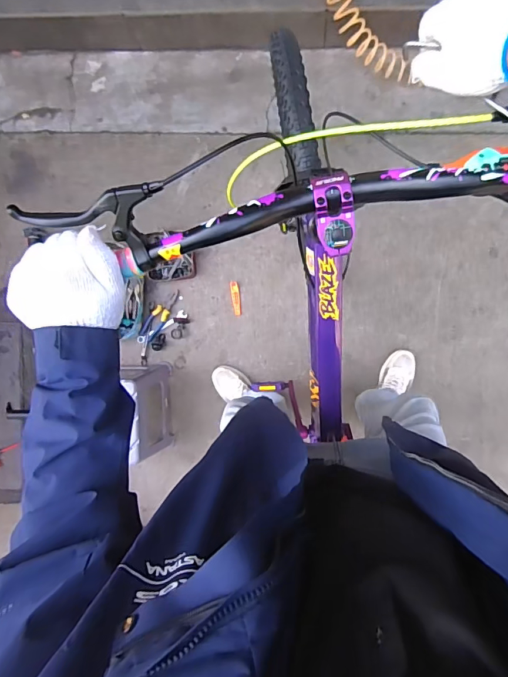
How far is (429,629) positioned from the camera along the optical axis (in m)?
0.238

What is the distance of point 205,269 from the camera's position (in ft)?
4.674

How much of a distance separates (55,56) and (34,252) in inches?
52.38

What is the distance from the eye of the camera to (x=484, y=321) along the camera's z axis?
4.305ft

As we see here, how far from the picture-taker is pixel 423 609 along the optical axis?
25.4 cm

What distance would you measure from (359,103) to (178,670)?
58.90 inches

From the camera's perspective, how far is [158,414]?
1385 millimetres

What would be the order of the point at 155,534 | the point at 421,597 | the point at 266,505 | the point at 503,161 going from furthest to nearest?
1. the point at 503,161
2. the point at 155,534
3. the point at 266,505
4. the point at 421,597

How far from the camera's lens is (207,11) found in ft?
4.221

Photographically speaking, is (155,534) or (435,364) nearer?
(155,534)

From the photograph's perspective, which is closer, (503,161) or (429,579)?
(429,579)

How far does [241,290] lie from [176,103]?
62.0 centimetres

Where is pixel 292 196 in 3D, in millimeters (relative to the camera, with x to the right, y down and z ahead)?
(42, -152, 466)

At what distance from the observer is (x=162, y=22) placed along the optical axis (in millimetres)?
1280

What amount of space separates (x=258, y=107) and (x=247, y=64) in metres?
0.132

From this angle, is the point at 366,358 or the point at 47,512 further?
the point at 366,358

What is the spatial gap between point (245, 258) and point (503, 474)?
1076mm

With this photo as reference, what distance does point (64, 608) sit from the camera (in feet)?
1.003

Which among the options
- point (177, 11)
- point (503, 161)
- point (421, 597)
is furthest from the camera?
point (177, 11)

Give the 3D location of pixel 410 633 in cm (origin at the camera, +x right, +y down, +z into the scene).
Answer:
(9.1, 17.2, 24.0)

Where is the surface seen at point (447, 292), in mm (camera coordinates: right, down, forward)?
(613, -144, 1345)

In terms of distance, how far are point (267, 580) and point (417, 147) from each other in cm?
150.7

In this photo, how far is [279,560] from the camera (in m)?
0.278
